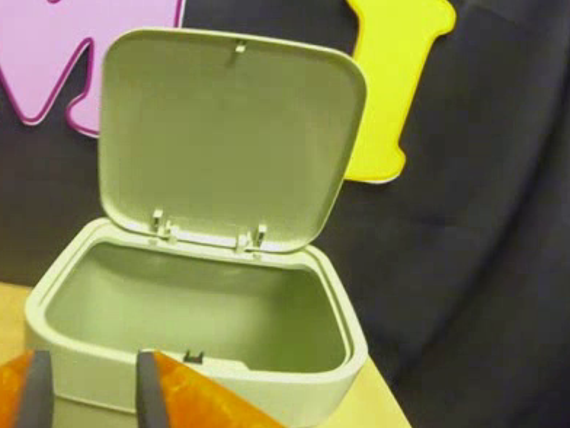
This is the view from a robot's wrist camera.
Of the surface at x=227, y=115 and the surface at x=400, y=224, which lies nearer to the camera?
The surface at x=227, y=115
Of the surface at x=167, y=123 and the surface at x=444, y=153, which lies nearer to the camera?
The surface at x=167, y=123
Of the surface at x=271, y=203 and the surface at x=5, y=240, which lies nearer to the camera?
The surface at x=271, y=203
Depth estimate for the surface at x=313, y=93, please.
About 0.341 metres
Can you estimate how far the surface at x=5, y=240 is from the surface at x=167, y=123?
About 0.415 metres
